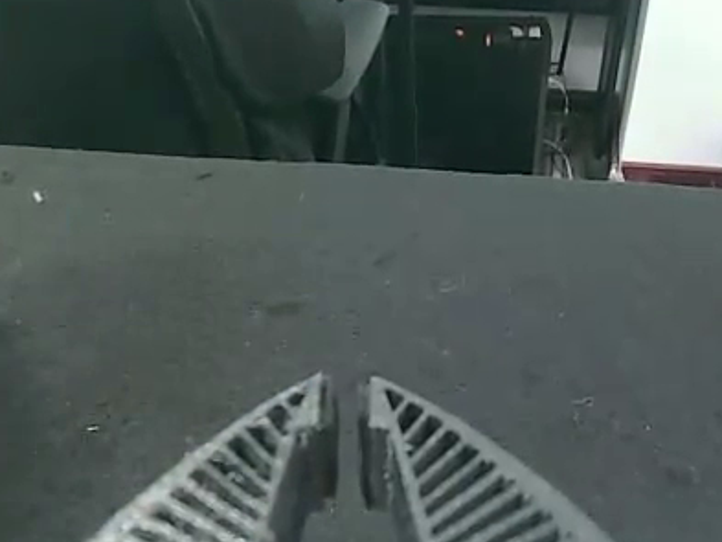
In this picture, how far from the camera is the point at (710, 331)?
31.6 cm
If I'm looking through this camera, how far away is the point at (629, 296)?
33.4 cm
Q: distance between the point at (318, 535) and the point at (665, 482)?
11.3 cm
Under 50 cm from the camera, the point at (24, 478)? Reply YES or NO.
YES
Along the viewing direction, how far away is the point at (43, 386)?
32.3 cm
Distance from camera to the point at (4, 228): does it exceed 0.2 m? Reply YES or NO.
YES
